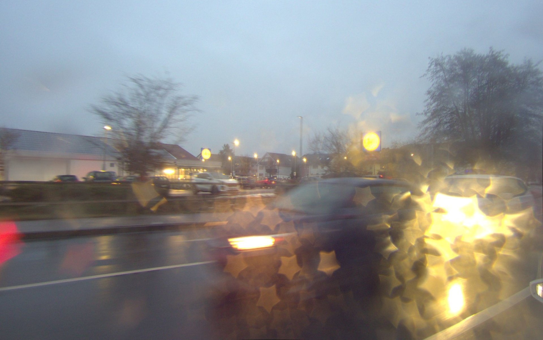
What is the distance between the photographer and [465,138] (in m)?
33.4

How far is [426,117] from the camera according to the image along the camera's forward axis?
1395 inches

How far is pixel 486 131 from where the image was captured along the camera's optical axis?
94.7 ft

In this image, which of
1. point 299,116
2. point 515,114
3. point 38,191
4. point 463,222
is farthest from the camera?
point 515,114

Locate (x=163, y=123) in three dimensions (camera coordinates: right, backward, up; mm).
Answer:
(-6346, -16033, 2667)

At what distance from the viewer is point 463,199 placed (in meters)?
5.89

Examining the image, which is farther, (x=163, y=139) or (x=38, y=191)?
(x=163, y=139)

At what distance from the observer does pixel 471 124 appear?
31053 mm

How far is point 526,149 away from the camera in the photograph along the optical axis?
96.8ft

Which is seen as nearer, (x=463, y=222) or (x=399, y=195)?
(x=399, y=195)

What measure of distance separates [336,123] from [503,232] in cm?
2041

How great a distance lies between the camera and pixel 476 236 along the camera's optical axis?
5.64 meters

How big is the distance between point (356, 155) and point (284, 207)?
67.7 ft

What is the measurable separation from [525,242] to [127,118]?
1764 centimetres

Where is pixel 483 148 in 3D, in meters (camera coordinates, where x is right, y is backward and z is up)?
(22.13, -29.32, 2.38)

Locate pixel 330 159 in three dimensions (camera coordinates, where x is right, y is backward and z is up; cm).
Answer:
(512, -2516, 108)

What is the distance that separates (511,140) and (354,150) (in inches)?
737

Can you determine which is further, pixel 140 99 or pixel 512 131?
pixel 512 131

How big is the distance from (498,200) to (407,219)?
3538mm

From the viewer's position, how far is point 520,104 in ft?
104

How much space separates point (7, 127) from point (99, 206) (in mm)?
17169

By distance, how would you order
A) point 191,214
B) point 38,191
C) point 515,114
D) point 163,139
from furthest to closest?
point 515,114, point 163,139, point 38,191, point 191,214

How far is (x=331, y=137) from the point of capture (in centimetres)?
2311
